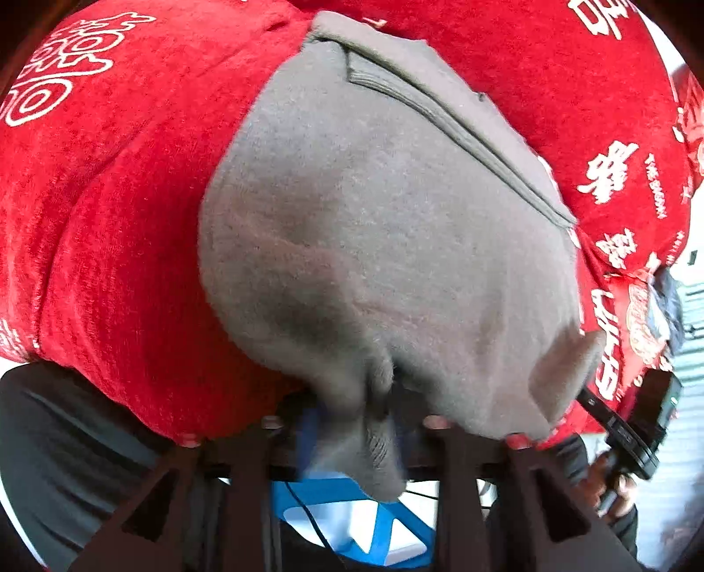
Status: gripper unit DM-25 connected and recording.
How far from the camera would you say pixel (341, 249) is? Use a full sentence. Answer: Pixel (341, 249) sits 13.1 centimetres from the camera.
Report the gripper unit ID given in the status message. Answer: DM-25
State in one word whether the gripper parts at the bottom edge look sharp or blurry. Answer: Blurry
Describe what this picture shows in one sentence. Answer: A grey garment lies on a red plush surface with white lettering while dark grippers are held close to it.
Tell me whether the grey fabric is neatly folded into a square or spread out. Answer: Spread out
